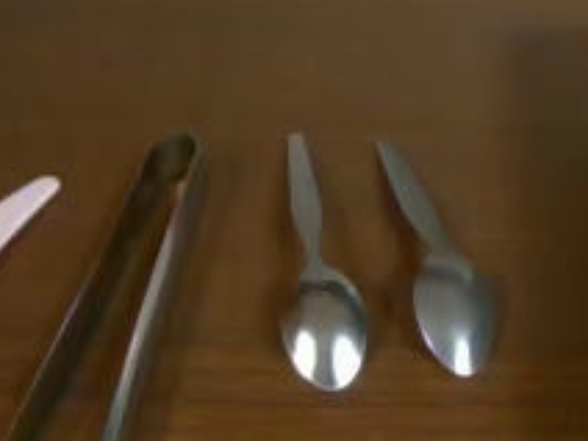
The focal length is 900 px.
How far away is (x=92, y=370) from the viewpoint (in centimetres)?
30.8

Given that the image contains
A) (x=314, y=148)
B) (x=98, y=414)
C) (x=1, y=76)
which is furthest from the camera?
(x=1, y=76)

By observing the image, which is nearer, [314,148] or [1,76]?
[314,148]

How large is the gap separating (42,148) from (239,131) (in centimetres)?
8.0

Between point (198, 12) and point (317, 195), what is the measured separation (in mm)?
166

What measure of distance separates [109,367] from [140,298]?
0.099 feet

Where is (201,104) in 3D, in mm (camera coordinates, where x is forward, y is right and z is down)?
(418, -39, -51)

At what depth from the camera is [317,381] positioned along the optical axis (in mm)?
289

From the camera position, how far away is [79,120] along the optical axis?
1.365ft

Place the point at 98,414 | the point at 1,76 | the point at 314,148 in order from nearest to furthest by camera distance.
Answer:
1. the point at 98,414
2. the point at 314,148
3. the point at 1,76

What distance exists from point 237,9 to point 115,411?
0.831 feet

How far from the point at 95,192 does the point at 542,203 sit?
0.175 meters

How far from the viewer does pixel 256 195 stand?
1.198ft

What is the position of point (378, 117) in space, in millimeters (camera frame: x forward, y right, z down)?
(399, 38, -45)

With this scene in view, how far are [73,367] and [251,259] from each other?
71mm

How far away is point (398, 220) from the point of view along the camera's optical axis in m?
0.347

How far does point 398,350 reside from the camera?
0.977 ft

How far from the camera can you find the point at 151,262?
0.343 m

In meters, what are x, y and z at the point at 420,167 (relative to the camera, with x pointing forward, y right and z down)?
(0.369, 0.053, -0.022)

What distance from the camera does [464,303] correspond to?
292 mm

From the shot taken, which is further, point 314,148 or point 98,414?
point 314,148

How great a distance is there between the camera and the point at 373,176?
367 millimetres
